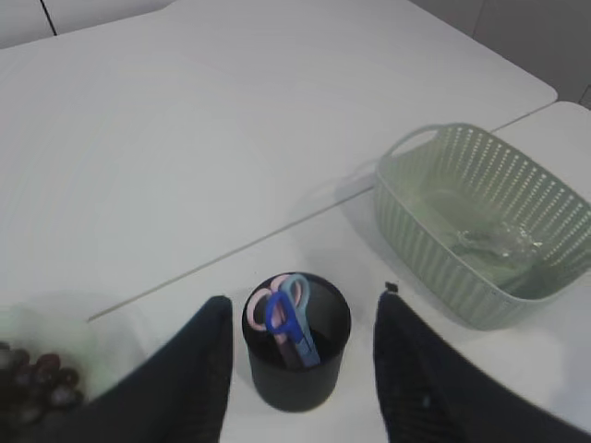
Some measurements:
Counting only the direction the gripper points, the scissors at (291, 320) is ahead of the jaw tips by 19.2 centimetres.
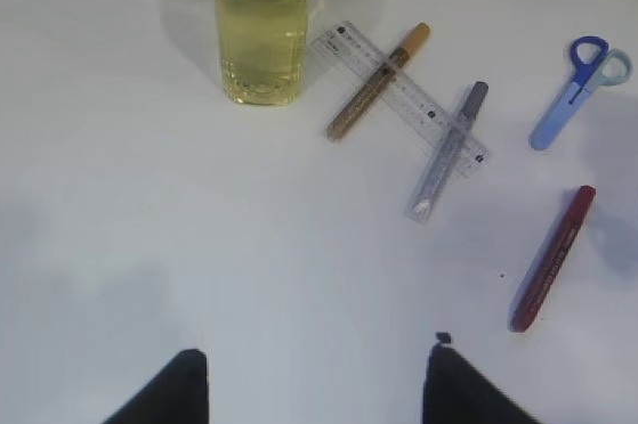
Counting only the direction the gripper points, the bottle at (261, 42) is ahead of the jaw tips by 28.7 centimetres.
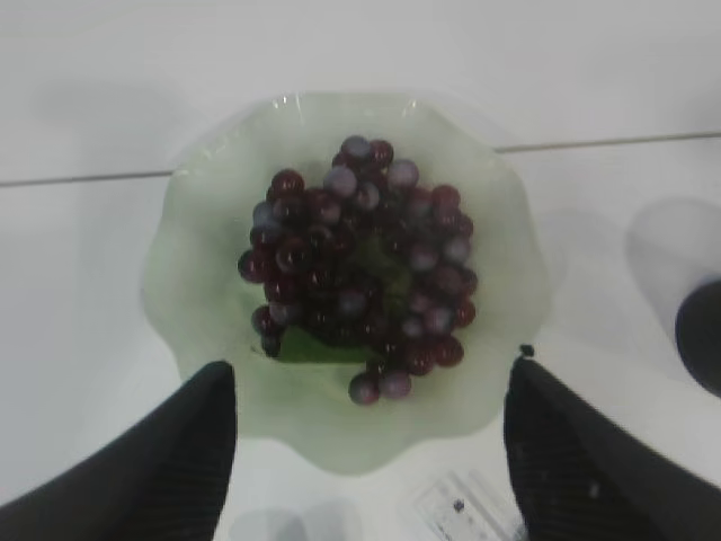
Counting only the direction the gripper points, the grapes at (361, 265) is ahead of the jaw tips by 19.1 centimetres.
